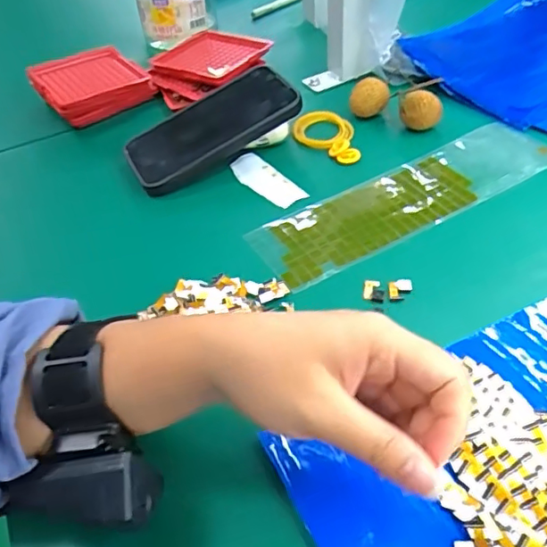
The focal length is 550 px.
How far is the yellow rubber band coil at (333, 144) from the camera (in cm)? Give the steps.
Opposite edges: (293, 121), (361, 156)
Real size across the view ~ 7.0 cm
Size in pixels = sqrt((361 - 293)**2 + (156 - 121)**2) = 76 px
Depth = focal length * real size / size in pixels = 550 * 7.0 / 76 = 50.7 cm
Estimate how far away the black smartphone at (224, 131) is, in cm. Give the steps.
Opposite edges: (136, 177), (292, 87)
Real size across the view ~ 16.3 cm
Size in pixels = sqrt((292 - 136)**2 + (177 - 87)**2) = 180 px
Depth = focal length * real size / size in pixels = 550 * 16.3 / 180 = 49.8 cm
